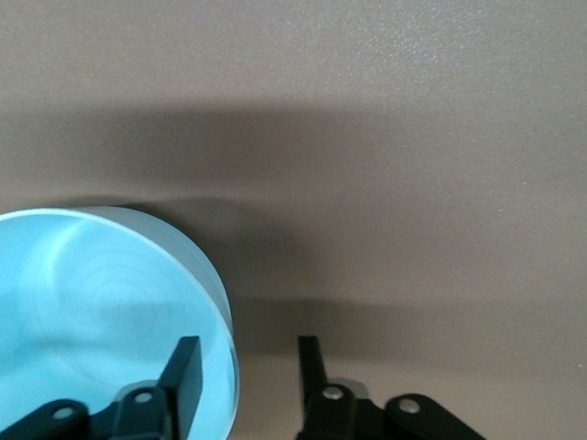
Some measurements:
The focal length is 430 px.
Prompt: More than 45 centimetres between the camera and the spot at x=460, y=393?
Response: nope

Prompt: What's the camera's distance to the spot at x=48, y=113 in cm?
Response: 17.0 centimetres

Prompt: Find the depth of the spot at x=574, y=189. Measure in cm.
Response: 17.1 centimetres

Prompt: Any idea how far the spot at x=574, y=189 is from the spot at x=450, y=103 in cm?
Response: 6.1 centimetres

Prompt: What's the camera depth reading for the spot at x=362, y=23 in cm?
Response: 15.7 centimetres

